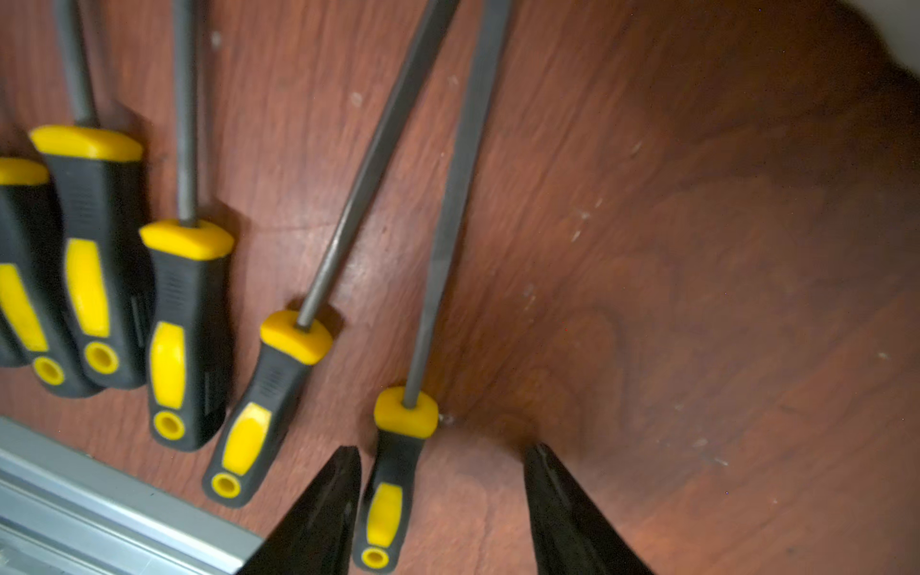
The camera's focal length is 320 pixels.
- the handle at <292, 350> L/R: left
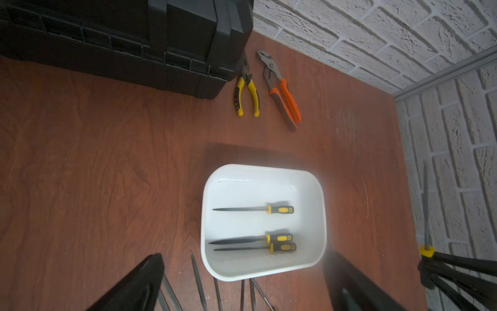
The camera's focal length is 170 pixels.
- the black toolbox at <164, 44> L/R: left
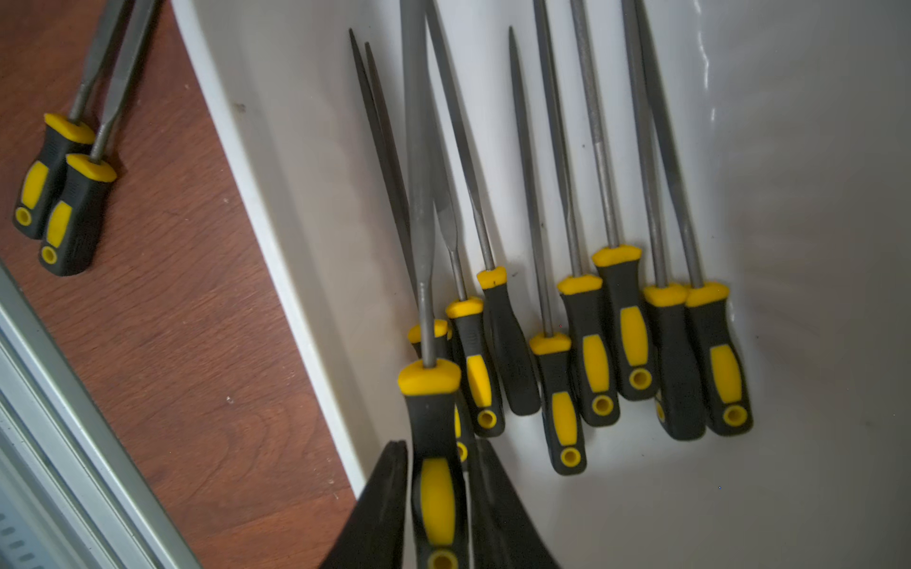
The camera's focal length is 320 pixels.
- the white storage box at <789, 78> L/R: right
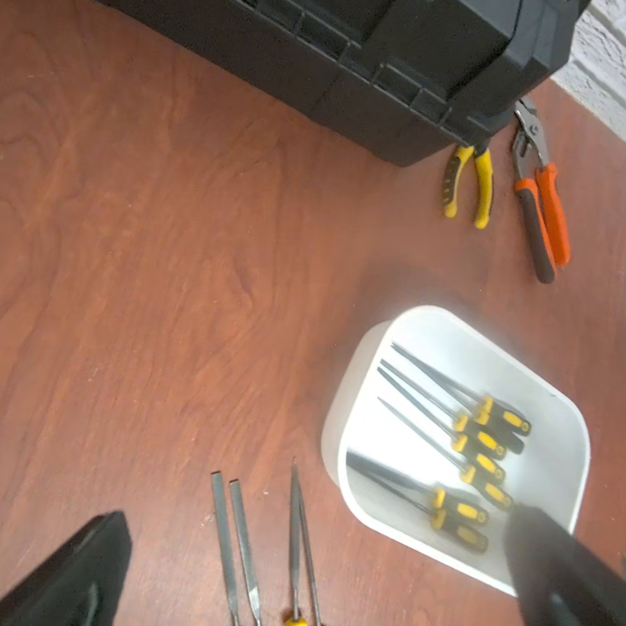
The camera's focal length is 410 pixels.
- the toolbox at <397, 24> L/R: right
